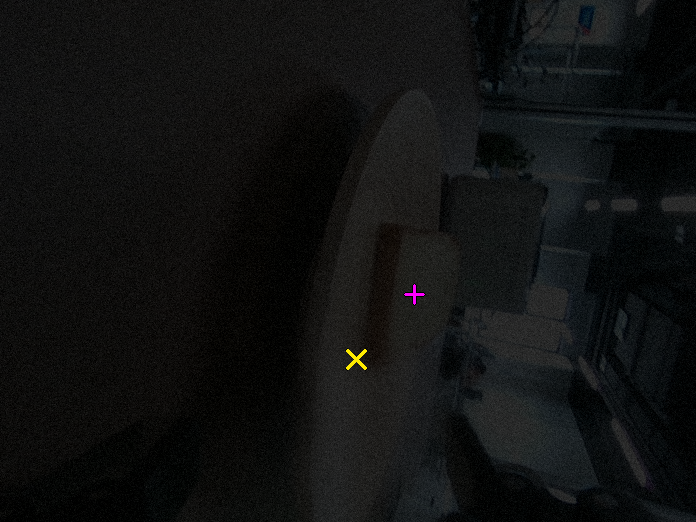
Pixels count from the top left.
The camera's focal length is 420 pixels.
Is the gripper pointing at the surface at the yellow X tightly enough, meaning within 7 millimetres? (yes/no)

no

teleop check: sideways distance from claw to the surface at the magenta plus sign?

The lateral shift required before the jaws line up with the surface at the magenta plus sign is 56 millimetres right.

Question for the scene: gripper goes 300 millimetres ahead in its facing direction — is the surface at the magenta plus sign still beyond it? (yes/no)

no

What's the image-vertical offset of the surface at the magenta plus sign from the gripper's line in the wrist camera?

For the arm to point straight at the surface at the magenta plus sign, its up/down shift in the gripper's own frame is 29 millimetres up.

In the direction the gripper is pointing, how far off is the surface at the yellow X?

The along-axis distance from the fingertips to the surface at the yellow X works out to 118 millimetres.

